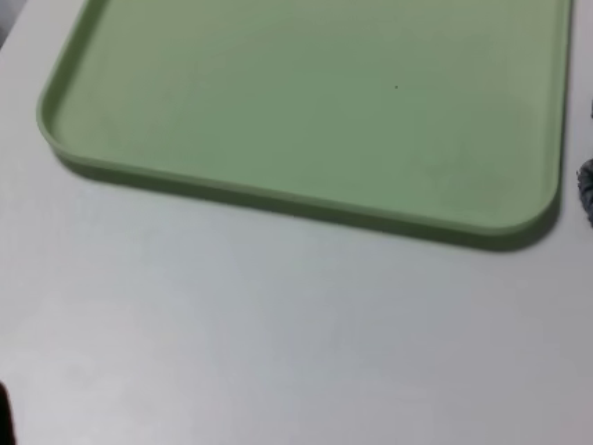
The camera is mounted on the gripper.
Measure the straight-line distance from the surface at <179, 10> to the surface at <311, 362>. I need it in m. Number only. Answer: 0.217
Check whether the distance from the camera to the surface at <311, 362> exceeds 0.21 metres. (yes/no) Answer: Yes
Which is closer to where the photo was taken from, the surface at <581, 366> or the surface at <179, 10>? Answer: surface at <581, 366>
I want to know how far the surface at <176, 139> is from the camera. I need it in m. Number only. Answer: 0.421
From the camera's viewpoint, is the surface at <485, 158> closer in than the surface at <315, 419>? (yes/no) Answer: No
